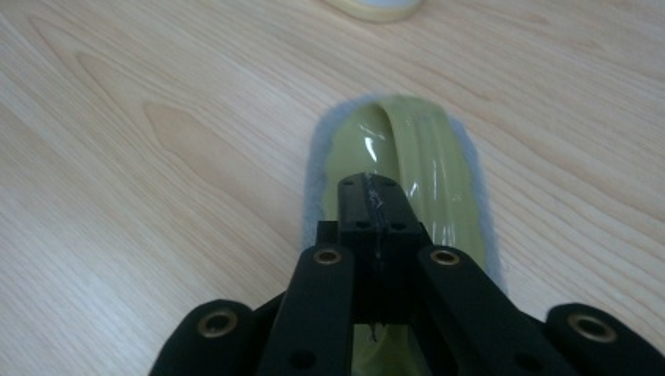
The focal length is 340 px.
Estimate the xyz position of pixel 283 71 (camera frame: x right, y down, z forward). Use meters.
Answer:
(-0.028, -0.069, 0.200)

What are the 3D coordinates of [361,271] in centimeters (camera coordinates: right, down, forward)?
(0.7, 2.0, 8.4)

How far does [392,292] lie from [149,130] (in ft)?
0.50

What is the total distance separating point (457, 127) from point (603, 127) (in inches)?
3.50

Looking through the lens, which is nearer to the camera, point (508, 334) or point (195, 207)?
point (508, 334)

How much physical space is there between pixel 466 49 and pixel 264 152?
14.8cm

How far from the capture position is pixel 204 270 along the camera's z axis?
145 millimetres

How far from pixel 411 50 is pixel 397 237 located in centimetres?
16.9

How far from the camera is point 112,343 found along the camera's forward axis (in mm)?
130

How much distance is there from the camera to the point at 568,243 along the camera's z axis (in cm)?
16.2

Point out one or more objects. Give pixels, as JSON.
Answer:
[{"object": "glossy yellow-green dish", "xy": [427, 166]}]

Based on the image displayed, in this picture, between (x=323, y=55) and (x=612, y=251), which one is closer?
(x=612, y=251)

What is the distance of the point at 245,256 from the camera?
0.488ft

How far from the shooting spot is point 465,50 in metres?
0.22

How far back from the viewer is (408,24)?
22.6cm

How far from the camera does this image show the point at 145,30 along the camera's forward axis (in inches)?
8.18

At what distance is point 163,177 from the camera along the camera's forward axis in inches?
6.43

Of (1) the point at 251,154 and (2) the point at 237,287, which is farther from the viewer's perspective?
(1) the point at 251,154
